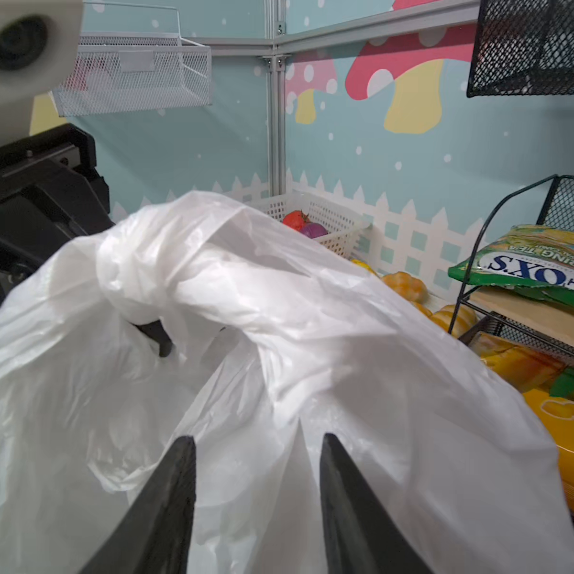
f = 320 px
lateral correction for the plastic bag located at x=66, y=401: Left
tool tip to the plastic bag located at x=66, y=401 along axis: 0.02m
